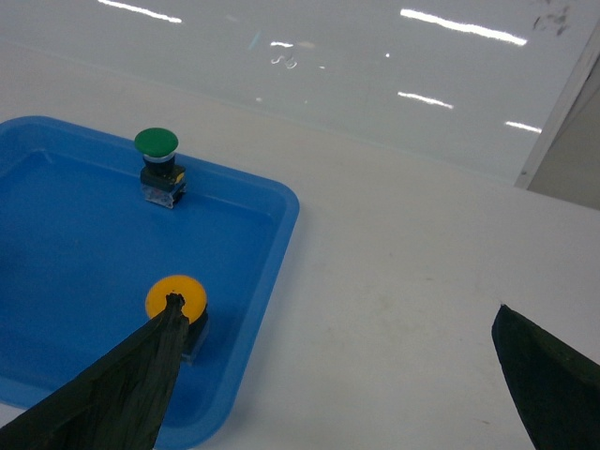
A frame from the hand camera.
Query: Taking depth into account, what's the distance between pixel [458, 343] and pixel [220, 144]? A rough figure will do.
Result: Around 35 cm.
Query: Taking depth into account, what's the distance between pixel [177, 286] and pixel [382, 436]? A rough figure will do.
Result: Around 19 cm.
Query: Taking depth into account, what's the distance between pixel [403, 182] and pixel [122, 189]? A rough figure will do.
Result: Around 33 cm.
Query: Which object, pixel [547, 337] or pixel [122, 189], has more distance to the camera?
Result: Pixel [122, 189].
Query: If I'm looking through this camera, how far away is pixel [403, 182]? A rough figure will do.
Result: Around 49 cm.
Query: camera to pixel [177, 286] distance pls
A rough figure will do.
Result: Around 25 cm.
